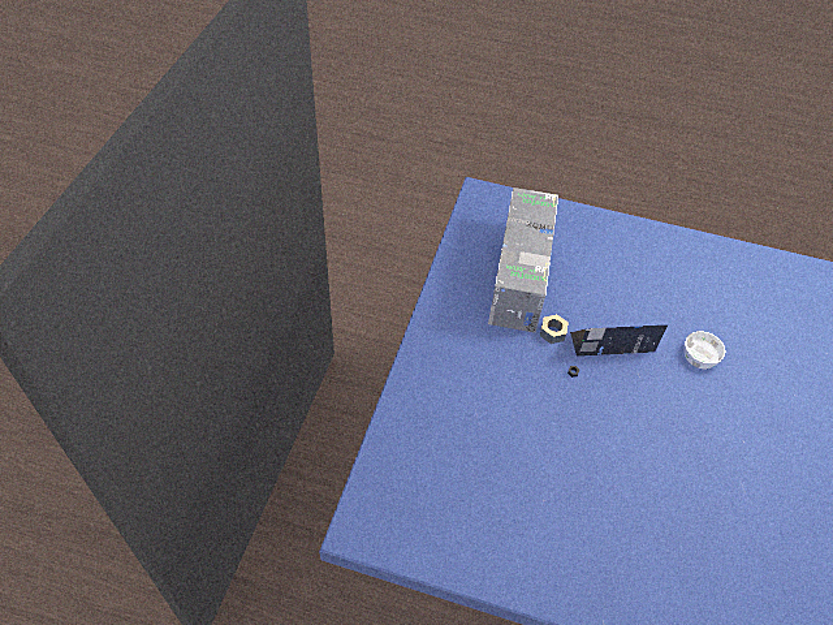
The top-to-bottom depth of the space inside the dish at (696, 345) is 1.4cm.
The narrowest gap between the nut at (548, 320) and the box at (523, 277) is 0.6cm.
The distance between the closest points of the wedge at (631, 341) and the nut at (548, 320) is 0.6cm.
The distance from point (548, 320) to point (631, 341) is 10.7cm.
